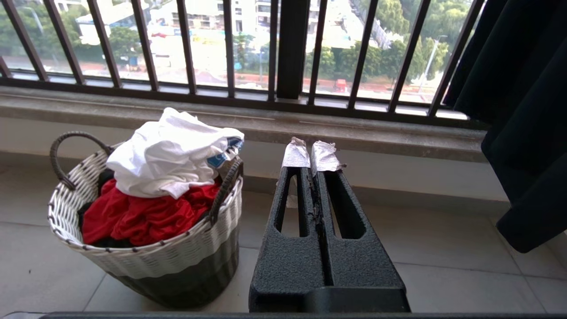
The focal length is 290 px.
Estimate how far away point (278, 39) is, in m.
0.846
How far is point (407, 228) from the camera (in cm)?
97.6
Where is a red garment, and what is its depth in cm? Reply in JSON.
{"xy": [144, 220], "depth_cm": 52.7}
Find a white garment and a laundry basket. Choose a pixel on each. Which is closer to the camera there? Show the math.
White garment: at (158, 164), depth ≈ 51.0 cm
Laundry basket: at (178, 270), depth ≈ 58.7 cm
Comparison: 51.0 < 58.7
Closer to the camera: white garment
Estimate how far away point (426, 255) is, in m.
0.903
